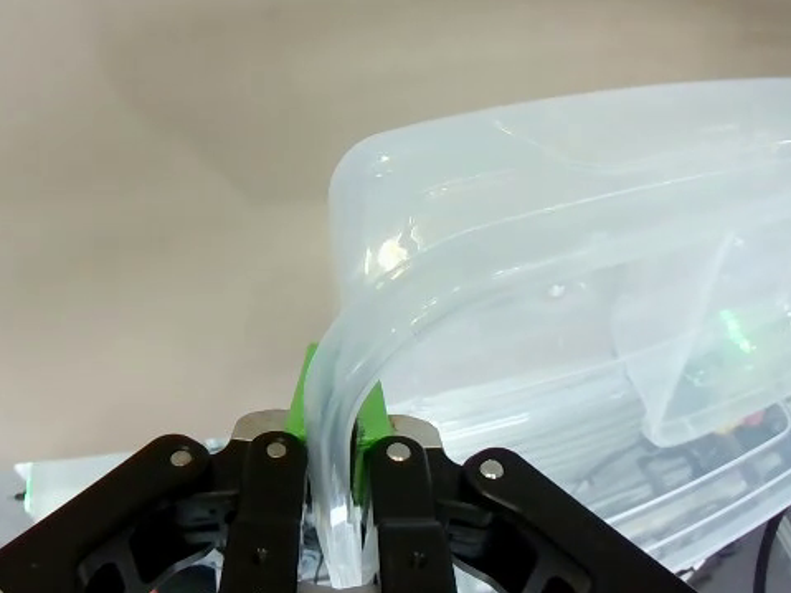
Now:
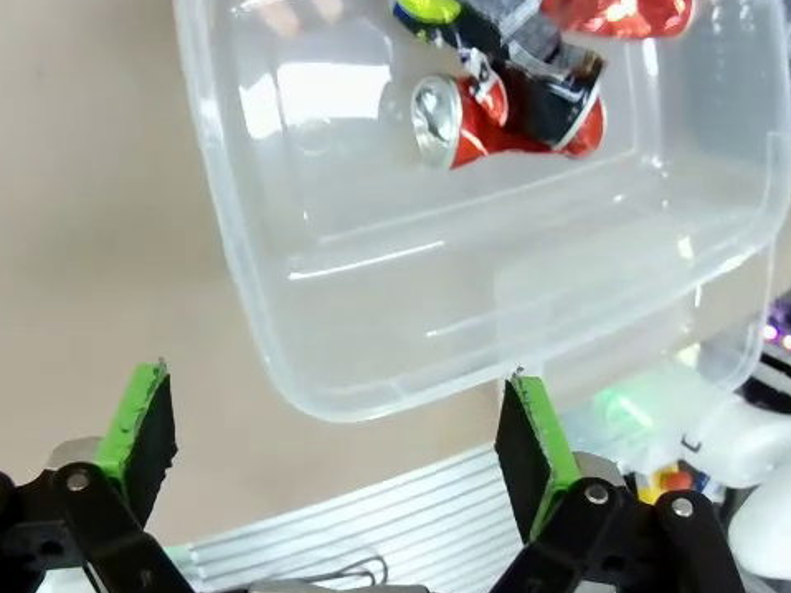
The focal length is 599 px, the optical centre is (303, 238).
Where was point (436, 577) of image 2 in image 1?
hidden
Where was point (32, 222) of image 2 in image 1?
out of view
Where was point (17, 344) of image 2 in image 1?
out of view
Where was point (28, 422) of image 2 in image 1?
out of view
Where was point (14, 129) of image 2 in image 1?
out of view
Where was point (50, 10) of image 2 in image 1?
out of view
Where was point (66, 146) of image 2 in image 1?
out of view
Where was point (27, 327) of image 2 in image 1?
out of view
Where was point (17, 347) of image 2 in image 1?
out of view
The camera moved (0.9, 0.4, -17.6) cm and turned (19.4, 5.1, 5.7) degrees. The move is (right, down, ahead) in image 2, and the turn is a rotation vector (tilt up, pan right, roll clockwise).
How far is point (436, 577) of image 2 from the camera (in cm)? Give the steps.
Match in image 1: hidden, so can't triangulate
Depth by eye: about 80.5 cm
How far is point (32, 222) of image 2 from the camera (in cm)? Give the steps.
Match in image 1: out of view, so can't triangulate
Depth by eye: about 41.2 cm
